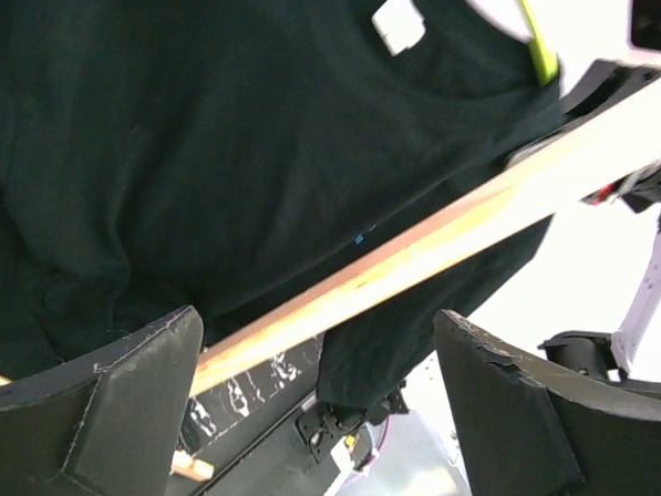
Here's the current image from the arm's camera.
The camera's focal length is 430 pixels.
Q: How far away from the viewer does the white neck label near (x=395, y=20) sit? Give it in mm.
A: It's roughly 262 millimetres from the lens.
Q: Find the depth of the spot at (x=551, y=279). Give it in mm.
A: 830 millimetres from the camera.
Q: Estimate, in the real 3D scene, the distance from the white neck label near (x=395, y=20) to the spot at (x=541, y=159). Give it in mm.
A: About 136 millimetres.
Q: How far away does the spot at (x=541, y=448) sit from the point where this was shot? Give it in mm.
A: Estimated at 75 millimetres.
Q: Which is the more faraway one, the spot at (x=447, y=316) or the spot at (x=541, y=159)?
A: The spot at (x=541, y=159).
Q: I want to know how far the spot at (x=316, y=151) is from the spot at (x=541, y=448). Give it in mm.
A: 255 millimetres
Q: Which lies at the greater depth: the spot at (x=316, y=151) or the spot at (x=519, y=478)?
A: The spot at (x=316, y=151), I'd say.
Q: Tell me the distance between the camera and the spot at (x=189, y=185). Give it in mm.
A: Approximately 338 millimetres.
